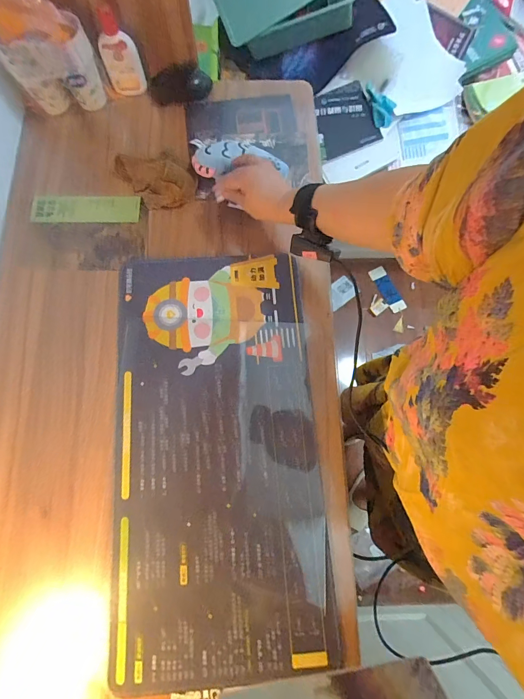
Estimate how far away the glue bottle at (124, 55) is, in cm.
57.7
